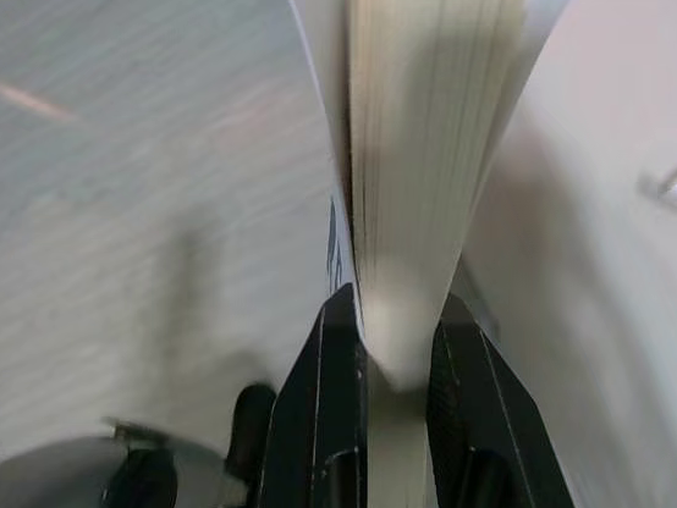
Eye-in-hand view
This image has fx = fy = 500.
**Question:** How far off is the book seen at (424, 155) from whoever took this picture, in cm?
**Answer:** 6.4 centimeters

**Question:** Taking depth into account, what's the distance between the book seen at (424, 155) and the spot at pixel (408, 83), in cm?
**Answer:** 0.9 centimeters

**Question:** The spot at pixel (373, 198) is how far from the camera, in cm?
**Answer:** 6.6 centimeters

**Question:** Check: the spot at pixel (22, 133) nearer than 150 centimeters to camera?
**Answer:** yes

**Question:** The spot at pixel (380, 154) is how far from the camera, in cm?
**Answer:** 6.5 centimeters

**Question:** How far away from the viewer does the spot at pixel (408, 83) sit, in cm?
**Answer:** 6.1 centimeters

